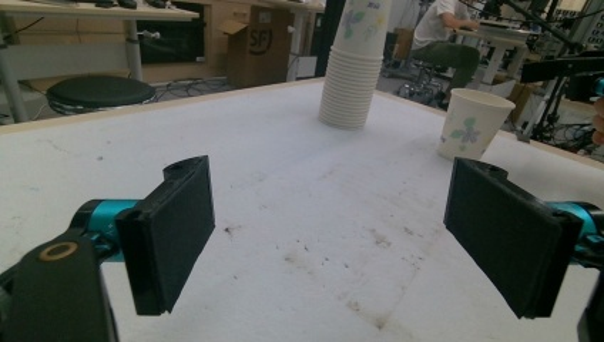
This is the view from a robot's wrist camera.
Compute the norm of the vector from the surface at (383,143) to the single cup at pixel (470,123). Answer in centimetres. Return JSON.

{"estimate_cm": 10.5}

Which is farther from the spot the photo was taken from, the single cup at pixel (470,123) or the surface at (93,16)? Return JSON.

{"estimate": "surface at (93,16)"}

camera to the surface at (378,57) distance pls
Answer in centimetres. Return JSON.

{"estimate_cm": 40.0}

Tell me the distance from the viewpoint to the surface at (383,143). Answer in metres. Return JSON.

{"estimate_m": 0.413}

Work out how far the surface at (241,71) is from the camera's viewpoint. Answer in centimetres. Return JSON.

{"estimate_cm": 242.0}

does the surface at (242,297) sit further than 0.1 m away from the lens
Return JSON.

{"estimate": true}

